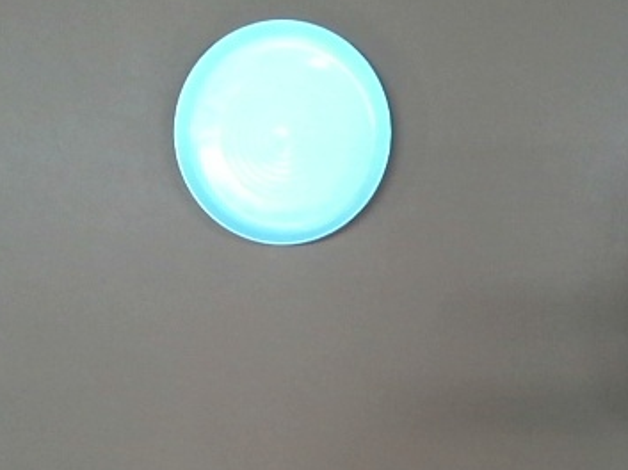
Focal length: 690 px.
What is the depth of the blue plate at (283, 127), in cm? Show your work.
True span ≈ 18.6 cm
Edge pixels: (282, 20), (282, 244)
Span in the image = 244 − 20 = 224 px
Distance from the camera = focal length × true span / span in the image = 690 × 18.6 / 224 = 57.3 cm
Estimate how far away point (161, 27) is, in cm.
59.0
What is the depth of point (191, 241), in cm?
62.0
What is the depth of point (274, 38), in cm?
57.6
